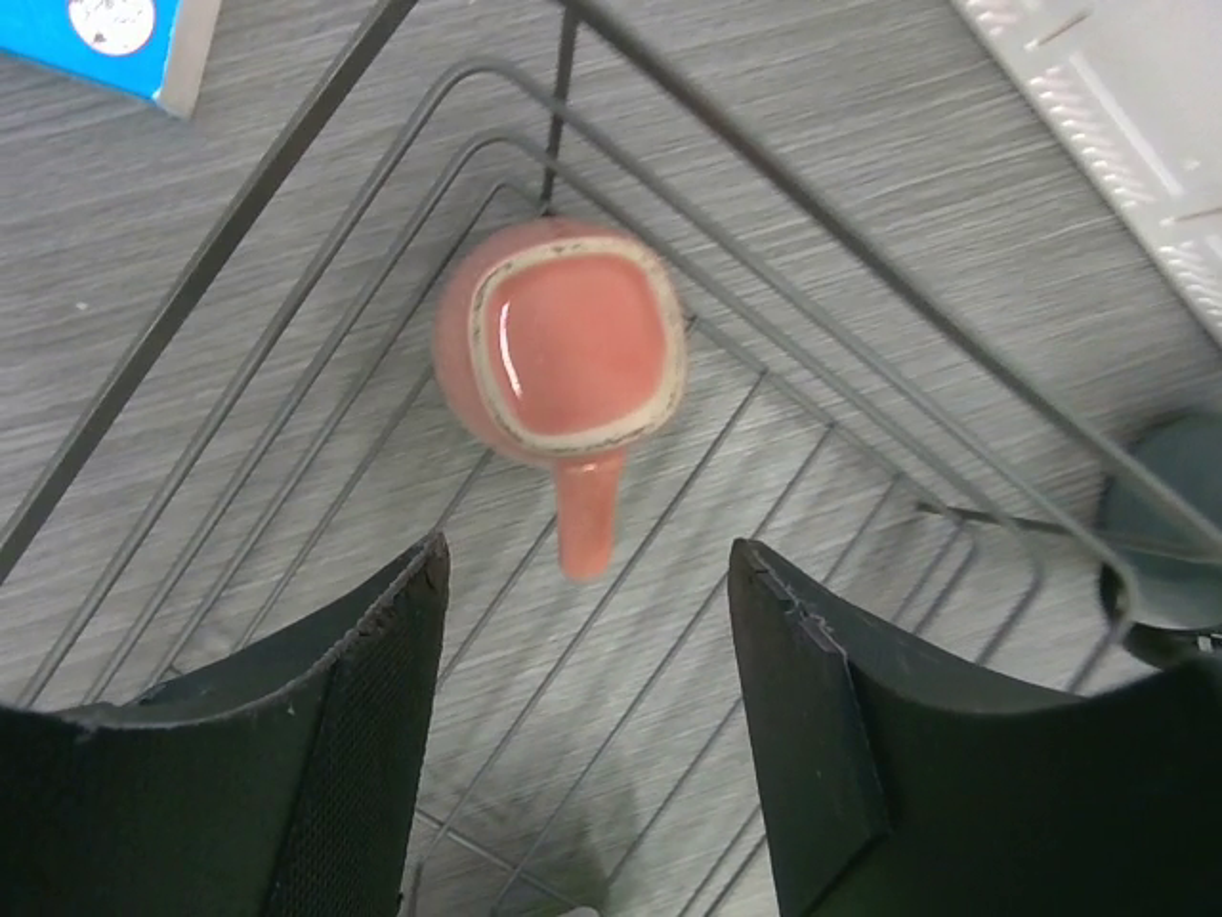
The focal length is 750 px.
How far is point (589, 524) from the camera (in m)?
0.180
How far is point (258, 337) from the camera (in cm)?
24.9
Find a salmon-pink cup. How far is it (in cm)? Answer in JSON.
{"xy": [564, 344], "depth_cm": 15.0}
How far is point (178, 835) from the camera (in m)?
0.055
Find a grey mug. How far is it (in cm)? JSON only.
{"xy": [1171, 507], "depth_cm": 16.8}
